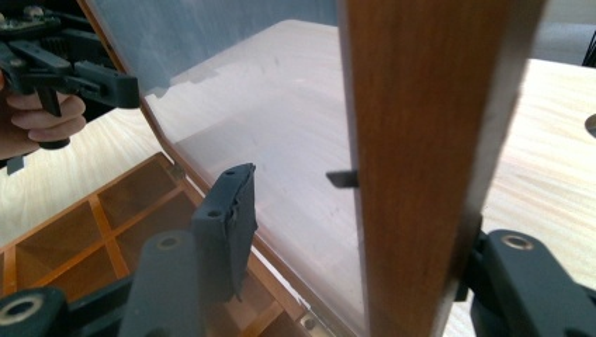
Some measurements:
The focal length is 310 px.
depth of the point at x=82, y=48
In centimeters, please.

About 24.1 cm.

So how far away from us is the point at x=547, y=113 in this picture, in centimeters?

Its depth is about 27.8 cm.

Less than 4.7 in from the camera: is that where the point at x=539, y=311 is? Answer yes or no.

yes

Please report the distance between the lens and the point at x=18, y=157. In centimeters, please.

44.9 cm or so.

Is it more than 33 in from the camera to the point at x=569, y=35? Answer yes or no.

yes

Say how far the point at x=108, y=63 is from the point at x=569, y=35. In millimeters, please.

Just about 1845 mm.

